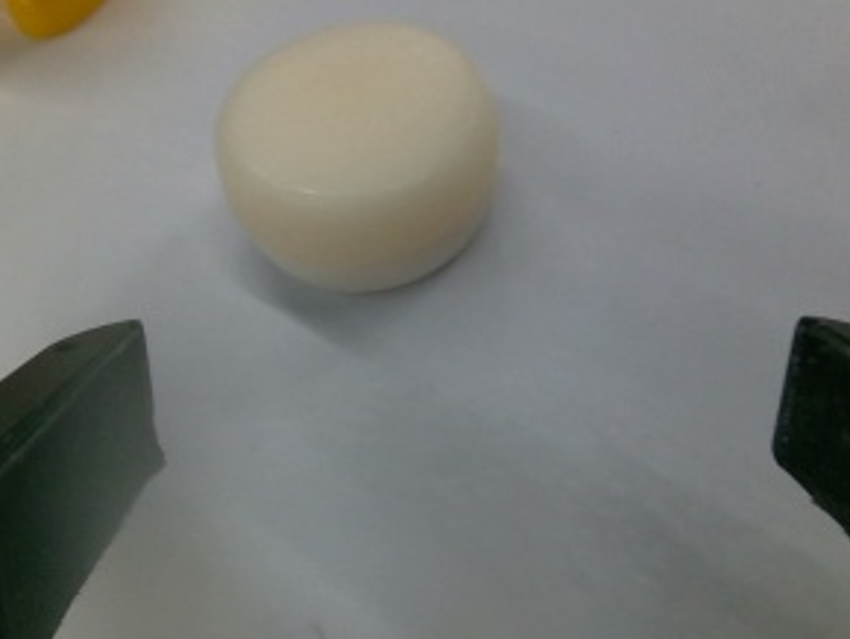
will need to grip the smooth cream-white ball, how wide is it Roughly 2.5 inches.
